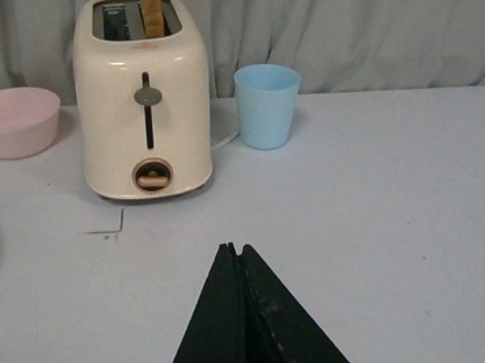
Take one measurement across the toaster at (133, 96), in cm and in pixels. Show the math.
Actual size: about 12.3 cm
Endpoints: (78, 100), (209, 92)
Size in the image = sqrt((209 - 78)^2 + (100 - 92)^2) = 131 px
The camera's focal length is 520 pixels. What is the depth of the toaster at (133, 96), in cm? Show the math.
Distance = focal length * actual size / size in the image = 520 * 12.3 / 131 = 48.8 cm
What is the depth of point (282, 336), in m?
0.074
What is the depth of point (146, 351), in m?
0.384
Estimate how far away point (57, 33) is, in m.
0.666
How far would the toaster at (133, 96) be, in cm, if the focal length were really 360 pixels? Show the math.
Distance = focal length * actual size / size in the image = 360 * 12.3 / 131 = 33.8 cm
